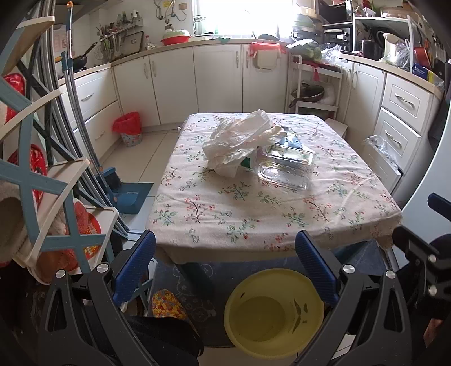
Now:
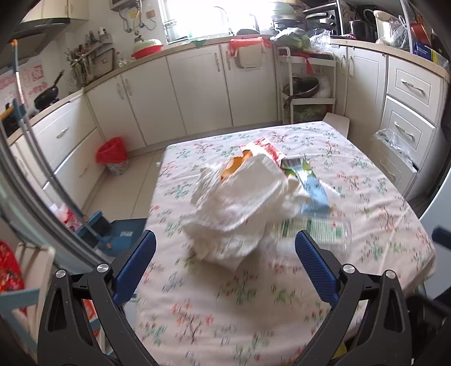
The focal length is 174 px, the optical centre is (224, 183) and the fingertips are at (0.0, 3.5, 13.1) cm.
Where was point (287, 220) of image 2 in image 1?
[272, 146]
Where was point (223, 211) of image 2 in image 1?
[232, 138]
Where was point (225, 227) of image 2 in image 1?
[232, 146]
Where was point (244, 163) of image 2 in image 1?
[249, 115]
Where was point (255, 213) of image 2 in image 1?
[252, 139]
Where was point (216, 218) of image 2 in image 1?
[227, 141]
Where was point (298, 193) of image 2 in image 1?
[280, 131]
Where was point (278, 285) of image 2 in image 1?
[263, 192]
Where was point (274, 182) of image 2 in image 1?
[265, 124]
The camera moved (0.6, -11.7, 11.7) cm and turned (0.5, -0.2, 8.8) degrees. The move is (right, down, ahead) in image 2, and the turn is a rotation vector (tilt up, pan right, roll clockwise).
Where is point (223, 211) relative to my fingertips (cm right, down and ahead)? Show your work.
Same point in image 1: (232, 138)
Lens distortion: small
Corrected for the turn = (232, 138) rotated by (-0.5, 0.2, -8.8) degrees = (226, 139)
Parallax in y = 139 - 211 = -72 px
Pixels from centre = 139 - 183 = -44 px
Depth = (focal length · move down - pixels from centre · move ahead) / parallax = (174 · (-11.7) - (-44) · 11.7) / (-72) = (-2035.8 - (-514.8)) / (-72) = -1521 / (-72) = 21.1 cm
Right of the camera = (x - centre x) · depth / focal length = (223 - 224) · 21.1 / 174 = -0.1 cm
Down from the camera = (y - centre y) · depth / focal length = (211 - 183) · 21.1 / 174 = 3.4 cm
From the fingertips = (right, down, depth) - fingertips = (-0.1, 3.4, 21.1) - (0.0, 3.5, 13.1) = (-0.1, -0.1, 8.0) cm
Between the fingers? no
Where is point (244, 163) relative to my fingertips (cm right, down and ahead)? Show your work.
Same point in image 1: (249, 115)
Lens distortion: too large to triangulate
Depth ≈ 21.8 cm
Right of the camera = (x - centre x) · depth / focal length = (244 - 224) · 21.8 / 174 = 2.5 cm
Down from the camera = (y - centre y) · depth / focal length = (163 - 183) · 21.8 / 174 = -2.5 cm
From the fingertips = (right, down, depth) - fingertips = (2.5, -2.5, 21.8) - (0.0, 3.5, 13.1) = (2.5, -6.0, 8.7) cm
Between the fingers? no
